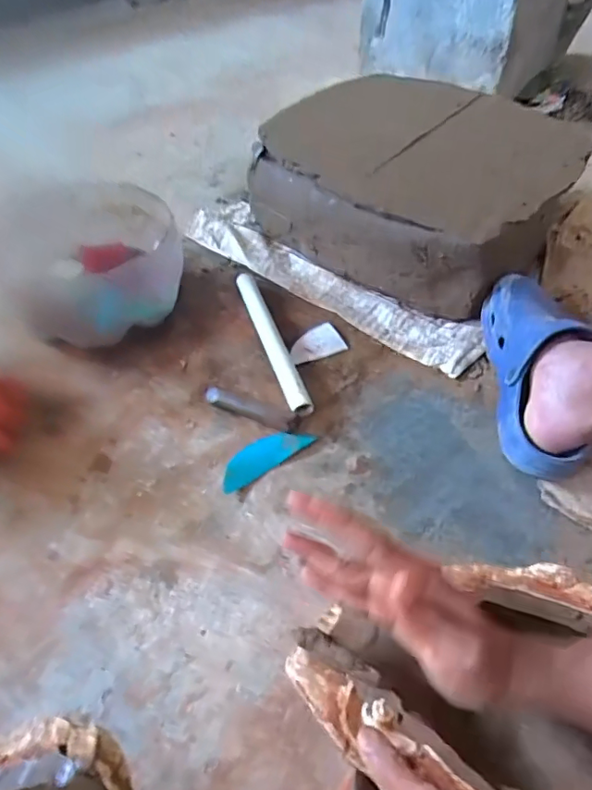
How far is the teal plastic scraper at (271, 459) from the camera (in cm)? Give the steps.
Endpoints: (223, 492), (312, 435)
True span ≈ 11.7 cm
Span in the image = sqrt((312 - 223)^2 + (492 - 435)^2) = 106 px
Focal length ≈ 520 px
Depth = focal length * true span / span in the image = 520 * 11.7 / 106 = 57.4 cm
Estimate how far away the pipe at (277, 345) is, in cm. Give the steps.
Endpoints: (241, 272), (305, 415)
True span ≈ 20.8 cm
Span in the image = sqrt((305 - 241)^2 + (415 - 272)^2) = 157 px
Depth = focal length * true span / span in the image = 520 * 20.8 / 157 = 68.9 cm
